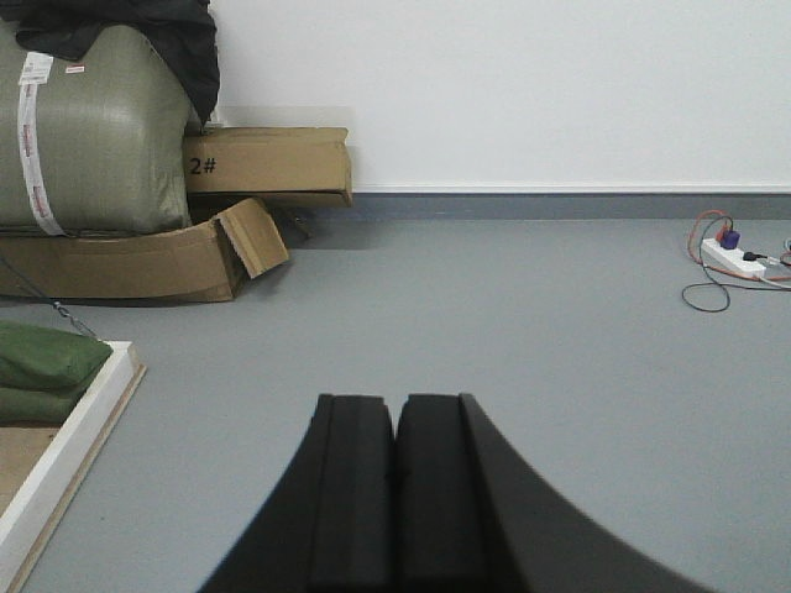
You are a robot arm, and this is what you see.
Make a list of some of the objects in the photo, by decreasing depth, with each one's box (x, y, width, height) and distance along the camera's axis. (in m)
- white power strip: [702, 238, 64, 40], 1.918 m
- cardboard box: [183, 127, 169, 81], 1.865 m
- black cloth: [0, 0, 220, 122], 1.736 m
- cardboard box: [0, 199, 288, 102], 1.720 m
- large green bundle: [0, 22, 192, 213], 1.584 m
- green fabric bag: [0, 320, 112, 105], 1.290 m
- white wooden frame: [0, 342, 145, 251], 1.130 m

